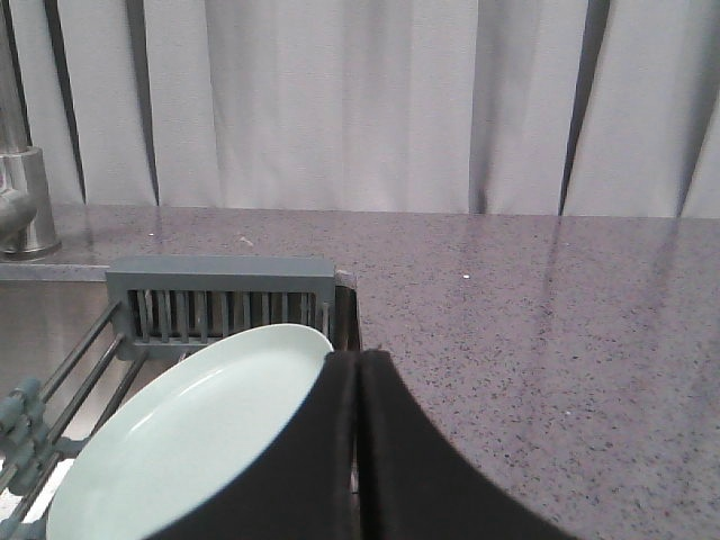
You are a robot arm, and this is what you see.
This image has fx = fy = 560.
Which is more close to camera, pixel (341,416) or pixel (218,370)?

In the depth comparison of pixel (341,416) and pixel (218,370), the closer one is pixel (341,416).

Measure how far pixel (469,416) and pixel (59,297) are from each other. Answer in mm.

Measured in 3D, the distance from pixel (469,416) to pixel (59,297) is 414 mm.

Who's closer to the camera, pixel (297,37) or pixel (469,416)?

Of pixel (297,37) and pixel (469,416), the one in front from the camera's view is pixel (469,416).

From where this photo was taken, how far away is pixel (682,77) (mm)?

The depth of pixel (682,77) is 645 mm.

